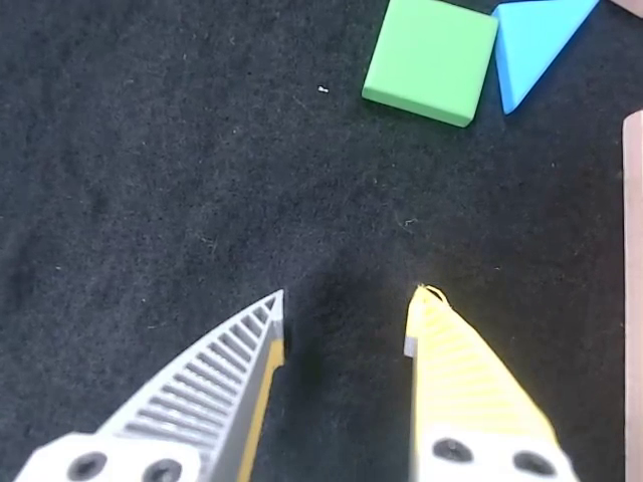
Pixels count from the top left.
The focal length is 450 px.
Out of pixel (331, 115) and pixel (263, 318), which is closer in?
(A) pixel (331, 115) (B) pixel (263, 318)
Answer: B
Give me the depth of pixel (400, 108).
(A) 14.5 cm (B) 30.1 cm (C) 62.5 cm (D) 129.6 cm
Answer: A
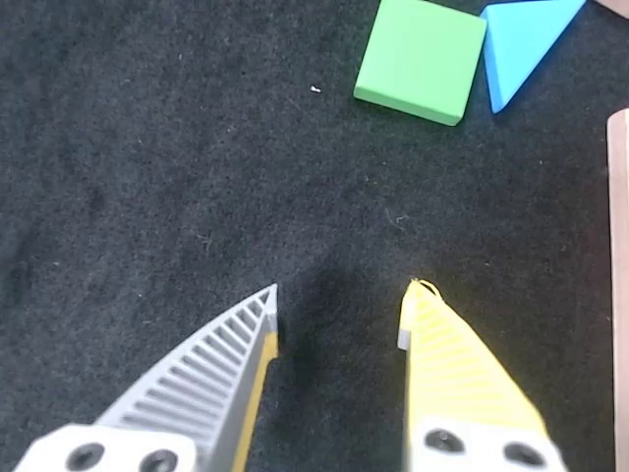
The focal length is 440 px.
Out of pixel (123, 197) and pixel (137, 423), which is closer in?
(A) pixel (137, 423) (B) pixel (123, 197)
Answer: A
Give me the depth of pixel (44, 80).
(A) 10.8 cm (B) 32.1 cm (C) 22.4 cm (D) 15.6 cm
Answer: D
